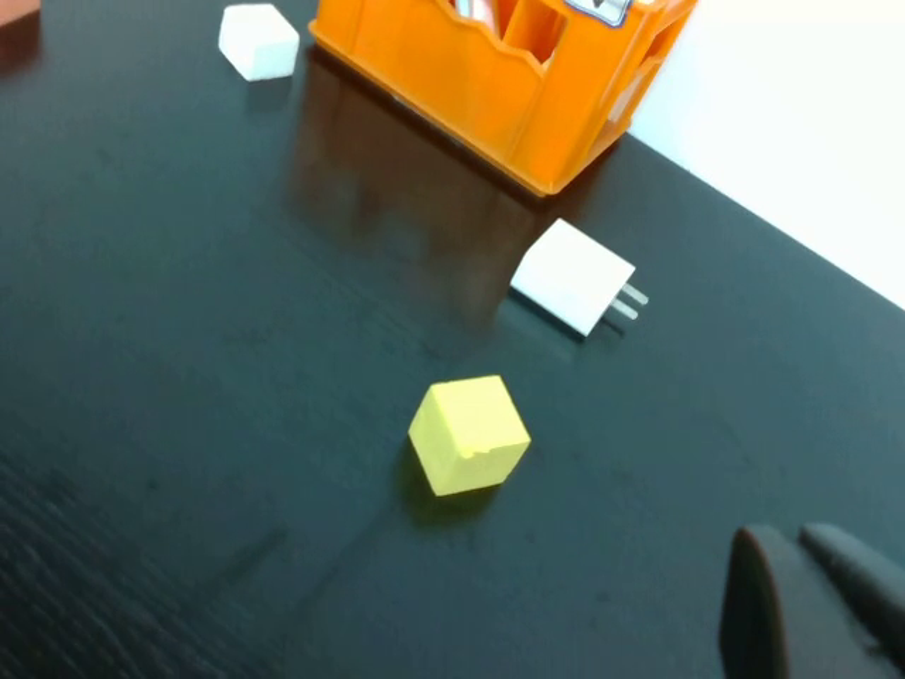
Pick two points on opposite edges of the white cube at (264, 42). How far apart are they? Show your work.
True size ~ 4.7 cm
Opposite edges: (219, 42), (299, 42)
Size in the image = 299 - 219 = 80 px
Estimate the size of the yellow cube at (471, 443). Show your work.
True size ~ 5.2 cm
Opposite edges: (445, 383), (490, 485)
Size in the image = sqrt((490 - 445)**2 + (485 - 383)**2) = 111 px
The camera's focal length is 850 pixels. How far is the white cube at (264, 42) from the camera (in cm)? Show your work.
Depth = focal length * true size / size in the image = 850 * 4.7 / 80 = 49.9 cm
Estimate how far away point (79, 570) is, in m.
0.31
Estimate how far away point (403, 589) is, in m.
0.34
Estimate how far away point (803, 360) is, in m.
0.53
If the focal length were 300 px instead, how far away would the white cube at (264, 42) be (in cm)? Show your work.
Depth = focal length * true size / size in the image = 300 * 4.7 / 80 = 17.6 cm
